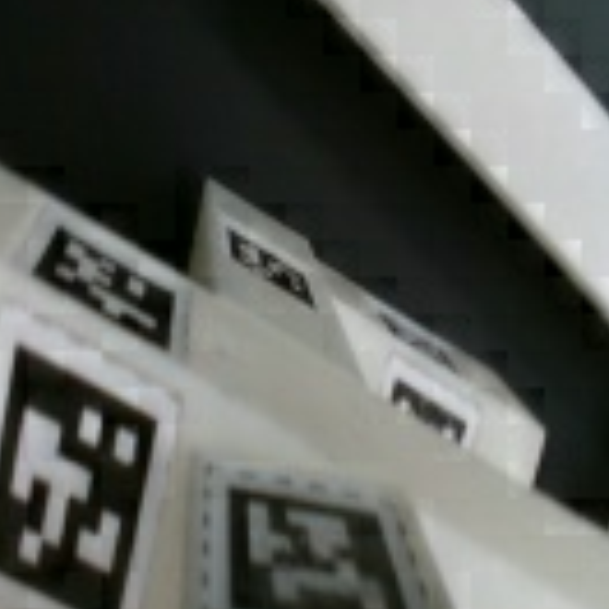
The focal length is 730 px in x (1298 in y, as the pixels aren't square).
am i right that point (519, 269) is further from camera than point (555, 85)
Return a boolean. true
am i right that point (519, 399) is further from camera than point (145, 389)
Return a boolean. true
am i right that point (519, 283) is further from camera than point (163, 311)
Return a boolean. true
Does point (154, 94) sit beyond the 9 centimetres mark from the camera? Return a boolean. true
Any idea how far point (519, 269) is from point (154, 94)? 10.6 centimetres
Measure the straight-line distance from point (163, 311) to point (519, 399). 13.7 centimetres
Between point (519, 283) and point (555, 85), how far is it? 4.4 centimetres
